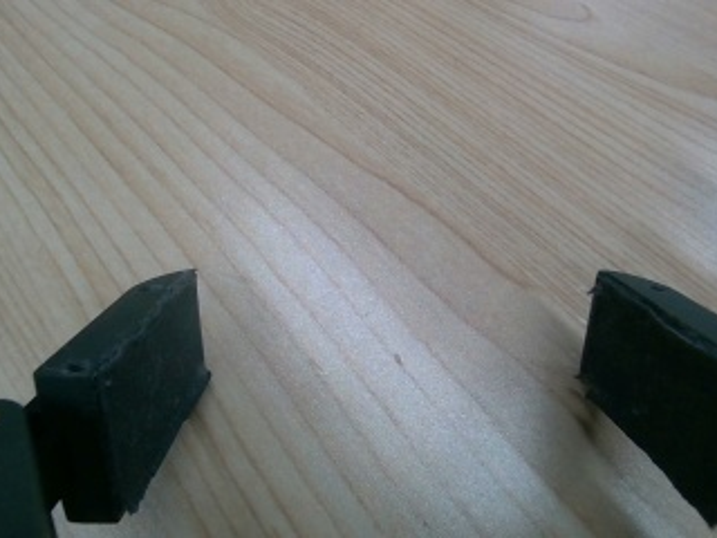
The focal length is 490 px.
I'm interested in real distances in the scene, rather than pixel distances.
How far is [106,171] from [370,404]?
91 millimetres

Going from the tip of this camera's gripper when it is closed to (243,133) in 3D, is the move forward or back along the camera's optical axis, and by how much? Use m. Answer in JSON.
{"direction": "forward", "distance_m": 0.020}

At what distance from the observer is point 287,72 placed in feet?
0.47

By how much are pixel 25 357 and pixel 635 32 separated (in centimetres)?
19.2

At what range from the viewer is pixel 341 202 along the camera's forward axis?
0.12 m

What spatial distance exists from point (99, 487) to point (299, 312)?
0.176 ft

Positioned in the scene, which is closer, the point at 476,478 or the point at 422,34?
the point at 476,478

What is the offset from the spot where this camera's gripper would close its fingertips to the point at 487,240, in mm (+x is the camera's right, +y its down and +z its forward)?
(23, -13, 4)

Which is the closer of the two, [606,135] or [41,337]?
[41,337]

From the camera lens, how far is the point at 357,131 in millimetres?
133

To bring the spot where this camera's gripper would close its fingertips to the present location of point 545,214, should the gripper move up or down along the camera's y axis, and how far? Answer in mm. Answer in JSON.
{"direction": "up", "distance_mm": 20}

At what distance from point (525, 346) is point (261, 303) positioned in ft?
0.19

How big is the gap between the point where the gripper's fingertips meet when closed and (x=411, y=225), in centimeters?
1.9

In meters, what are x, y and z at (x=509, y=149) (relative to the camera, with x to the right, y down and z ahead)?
(0.040, -0.032, 0.131)

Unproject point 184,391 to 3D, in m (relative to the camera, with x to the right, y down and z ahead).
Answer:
(-0.029, 0.020, 0.080)

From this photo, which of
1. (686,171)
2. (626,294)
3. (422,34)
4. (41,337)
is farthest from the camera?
(422,34)

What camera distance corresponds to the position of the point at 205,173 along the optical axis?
126 millimetres

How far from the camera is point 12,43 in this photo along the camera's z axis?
0.15m

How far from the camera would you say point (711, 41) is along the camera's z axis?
6.03 inches

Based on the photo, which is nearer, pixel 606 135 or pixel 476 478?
pixel 476 478

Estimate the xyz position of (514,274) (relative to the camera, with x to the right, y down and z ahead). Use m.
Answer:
(0.036, 0.001, 0.112)

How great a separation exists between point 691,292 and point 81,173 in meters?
0.15

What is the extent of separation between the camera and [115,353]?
6.1cm

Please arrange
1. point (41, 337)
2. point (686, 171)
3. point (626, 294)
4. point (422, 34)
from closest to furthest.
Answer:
point (626, 294) → point (41, 337) → point (686, 171) → point (422, 34)

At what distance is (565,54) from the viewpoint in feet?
0.49

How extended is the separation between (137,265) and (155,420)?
0.175 feet

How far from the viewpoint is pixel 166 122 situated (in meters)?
0.14
